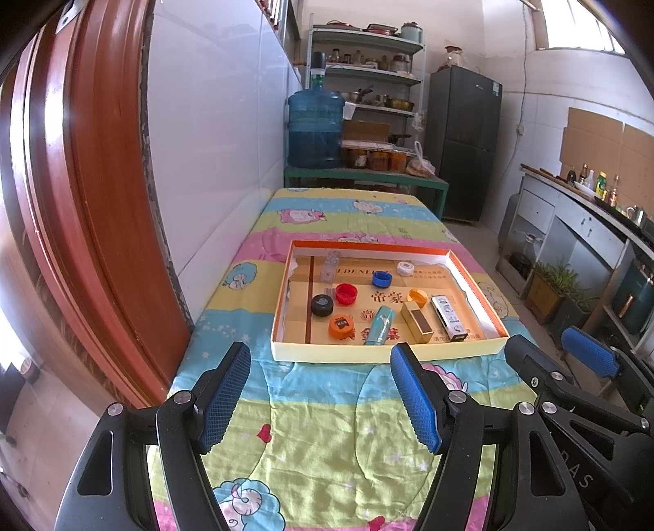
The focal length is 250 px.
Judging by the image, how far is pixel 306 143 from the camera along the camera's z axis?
1.057m

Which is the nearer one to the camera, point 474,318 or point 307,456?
point 307,456

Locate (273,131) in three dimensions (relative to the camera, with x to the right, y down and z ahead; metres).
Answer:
(-0.165, -0.502, 0.740)

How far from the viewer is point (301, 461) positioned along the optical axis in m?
0.178

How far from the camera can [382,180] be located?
1.105 metres

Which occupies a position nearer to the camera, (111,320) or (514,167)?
(111,320)

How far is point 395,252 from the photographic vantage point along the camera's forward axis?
0.443m

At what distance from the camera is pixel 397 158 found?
3.673 ft

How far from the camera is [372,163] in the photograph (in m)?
1.134

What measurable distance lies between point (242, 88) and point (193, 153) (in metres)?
0.249

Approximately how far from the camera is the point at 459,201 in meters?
2.024

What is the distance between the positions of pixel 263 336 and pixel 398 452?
0.656 ft

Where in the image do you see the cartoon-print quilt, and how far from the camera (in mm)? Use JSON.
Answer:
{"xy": [311, 441], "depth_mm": 196}

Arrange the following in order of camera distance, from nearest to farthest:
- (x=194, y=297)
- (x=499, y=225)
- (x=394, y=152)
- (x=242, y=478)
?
(x=242, y=478)
(x=194, y=297)
(x=394, y=152)
(x=499, y=225)

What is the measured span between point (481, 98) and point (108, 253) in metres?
2.500

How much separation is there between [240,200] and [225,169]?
4.02 inches

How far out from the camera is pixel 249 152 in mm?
505

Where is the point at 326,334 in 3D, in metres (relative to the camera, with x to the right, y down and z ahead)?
(0.005, 0.067, 0.304)
